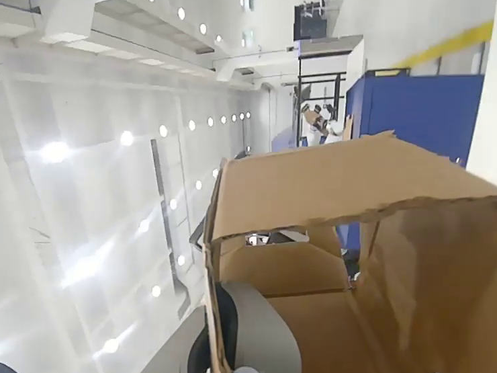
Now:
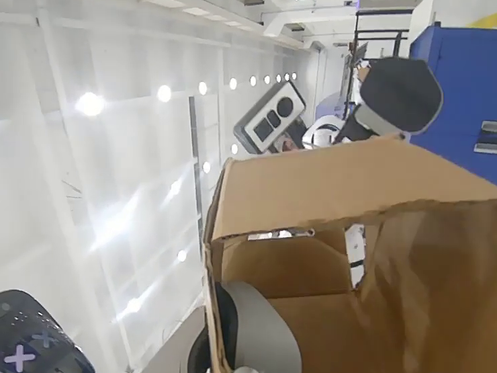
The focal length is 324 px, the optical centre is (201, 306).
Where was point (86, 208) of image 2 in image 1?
[56, 252]
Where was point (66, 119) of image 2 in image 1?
[30, 167]
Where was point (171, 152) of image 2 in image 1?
[137, 193]
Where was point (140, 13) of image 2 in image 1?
[97, 66]
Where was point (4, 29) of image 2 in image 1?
out of view
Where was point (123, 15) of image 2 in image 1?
[82, 68]
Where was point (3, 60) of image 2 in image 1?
out of view
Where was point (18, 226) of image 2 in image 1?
out of view
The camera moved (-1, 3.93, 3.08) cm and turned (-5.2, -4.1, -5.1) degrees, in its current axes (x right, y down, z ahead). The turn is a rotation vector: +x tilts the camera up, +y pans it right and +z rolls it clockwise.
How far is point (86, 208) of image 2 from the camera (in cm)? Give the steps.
Same point in image 1: (56, 252)
Lens distortion: small
Corrected for the turn = (56, 252) rotated by (5.2, 4.1, 5.1) degrees = (87, 212)
Disparity in y = 212 - 208 = 4 px, too small to triangulate
Depth by eye: about 423.6 cm
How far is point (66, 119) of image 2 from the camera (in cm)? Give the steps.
Same point in image 1: (30, 167)
Lens distortion: too large to triangulate
Depth by eye: about 388.5 cm
